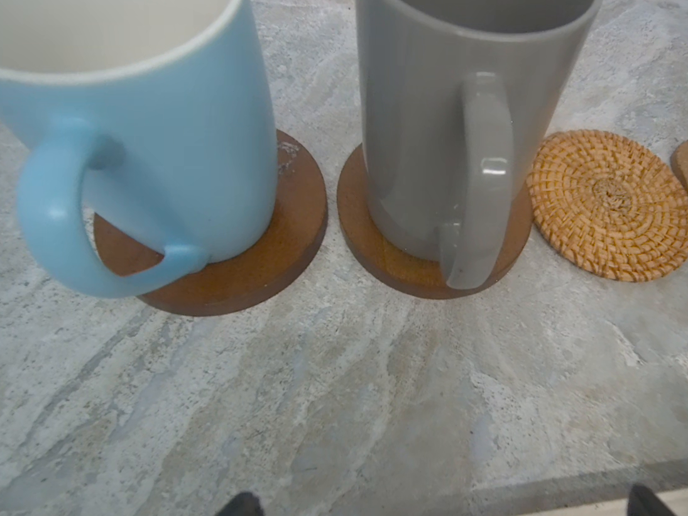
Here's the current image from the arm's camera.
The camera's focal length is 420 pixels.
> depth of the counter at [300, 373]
About 19.9 centimeters.
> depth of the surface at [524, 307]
About 20.5 centimeters.
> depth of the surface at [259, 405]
About 19.4 centimeters.
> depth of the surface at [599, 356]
About 18.9 centimeters.
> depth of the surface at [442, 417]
About 18.3 centimeters.
